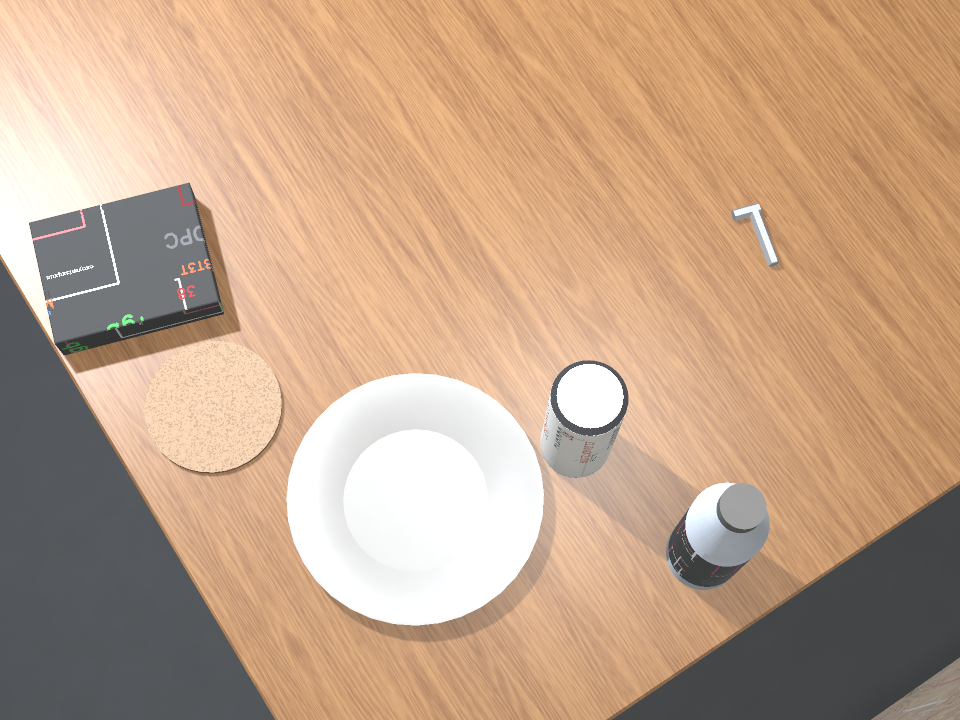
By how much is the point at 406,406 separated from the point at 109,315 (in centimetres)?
23.3

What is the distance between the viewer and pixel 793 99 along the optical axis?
4.136 ft

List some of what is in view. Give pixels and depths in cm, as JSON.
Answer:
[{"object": "bottle", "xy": [718, 535], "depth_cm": 101.0}, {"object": "coaster", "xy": [213, 407], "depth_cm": 117.1}]

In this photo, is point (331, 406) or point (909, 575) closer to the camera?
point (331, 406)

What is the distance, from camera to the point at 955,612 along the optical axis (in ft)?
6.842

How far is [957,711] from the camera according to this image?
1.553 meters

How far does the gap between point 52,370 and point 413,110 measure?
42.72 inches

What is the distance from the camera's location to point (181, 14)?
1.274m

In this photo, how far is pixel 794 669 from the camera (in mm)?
2059

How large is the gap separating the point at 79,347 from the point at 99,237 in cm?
8.5

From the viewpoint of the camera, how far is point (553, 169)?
1238 millimetres

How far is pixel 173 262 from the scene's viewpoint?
1.177 metres

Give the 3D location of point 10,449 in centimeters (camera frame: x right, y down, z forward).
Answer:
(-64.6, 12.3, 213.1)

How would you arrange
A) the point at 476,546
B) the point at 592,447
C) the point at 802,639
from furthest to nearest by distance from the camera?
the point at 802,639, the point at 476,546, the point at 592,447

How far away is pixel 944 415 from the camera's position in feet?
3.881

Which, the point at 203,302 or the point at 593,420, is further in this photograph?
the point at 203,302

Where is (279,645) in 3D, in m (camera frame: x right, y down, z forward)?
(-0.145, 0.207, 1.123)

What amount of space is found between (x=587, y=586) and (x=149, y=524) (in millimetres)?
1100
